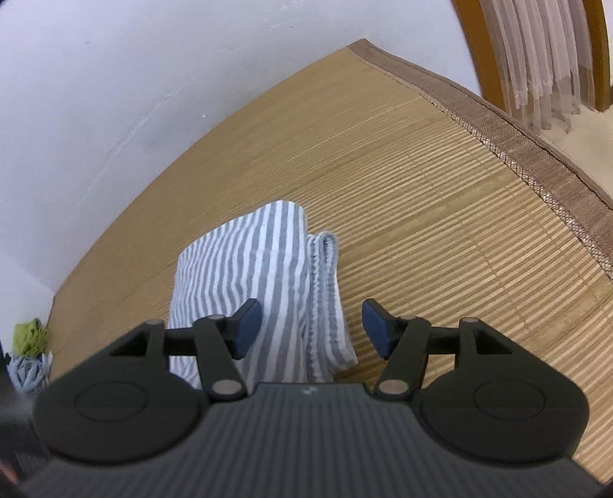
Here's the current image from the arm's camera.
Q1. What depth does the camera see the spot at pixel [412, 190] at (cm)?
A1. 22 centimetres

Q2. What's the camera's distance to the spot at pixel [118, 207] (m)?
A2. 0.72 metres

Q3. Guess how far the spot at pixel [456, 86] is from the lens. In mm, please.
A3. 287 millimetres

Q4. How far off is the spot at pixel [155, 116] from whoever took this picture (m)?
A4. 0.59 metres

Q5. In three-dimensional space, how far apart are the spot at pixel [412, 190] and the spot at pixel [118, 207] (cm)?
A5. 84 centimetres

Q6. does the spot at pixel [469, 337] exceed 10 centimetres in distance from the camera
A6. No

